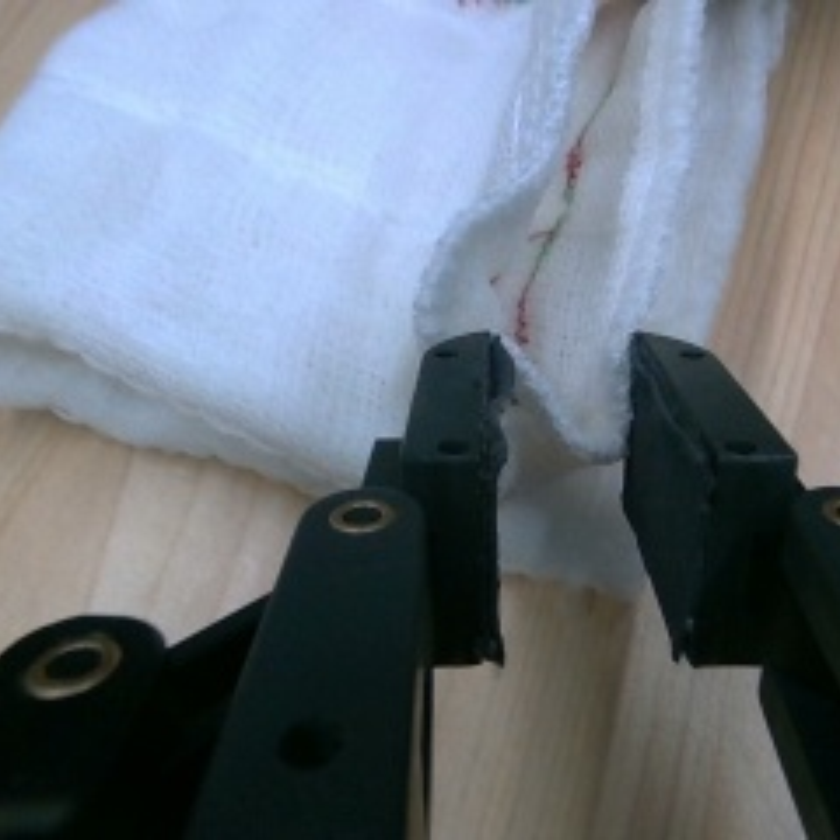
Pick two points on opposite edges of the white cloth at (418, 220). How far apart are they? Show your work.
Physical size ≈ 12.8 cm
Endpoints: (18, 105), (711, 304)
Size in the image = √((711 - 18)² + (304 - 105)²) = 721 px
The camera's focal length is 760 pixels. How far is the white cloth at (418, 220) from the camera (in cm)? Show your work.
Distance from the camera = focal length × physical size / size in the image = 760 × 12.8 / 721 = 13.5 cm
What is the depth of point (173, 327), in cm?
12.0
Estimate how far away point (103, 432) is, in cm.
14.0
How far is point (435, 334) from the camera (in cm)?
10.7
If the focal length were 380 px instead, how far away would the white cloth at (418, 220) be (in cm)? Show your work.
Distance from the camera = focal length × physical size / size in the image = 380 × 12.8 / 721 = 6.7 cm
